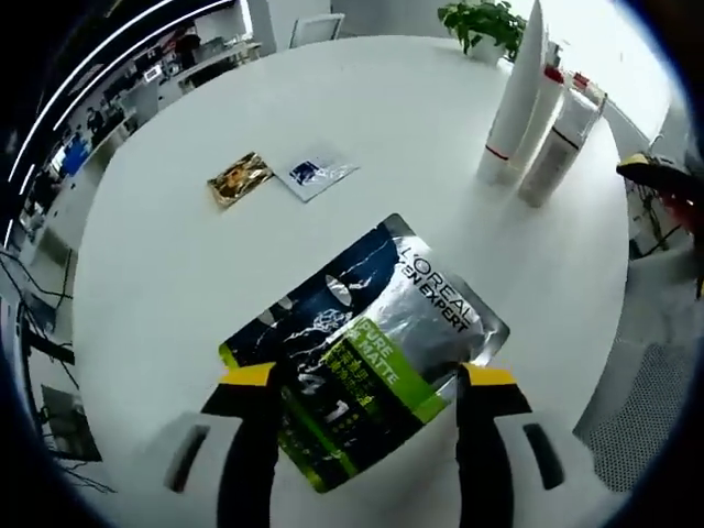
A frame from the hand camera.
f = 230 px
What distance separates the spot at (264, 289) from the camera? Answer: 6.0 inches
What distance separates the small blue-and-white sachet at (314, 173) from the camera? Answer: 7.9 inches
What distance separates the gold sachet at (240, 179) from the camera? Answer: 8.1 inches
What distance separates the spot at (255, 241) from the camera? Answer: 6.7 inches
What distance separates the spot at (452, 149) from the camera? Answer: 8.4 inches
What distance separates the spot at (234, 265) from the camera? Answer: 6.4 inches
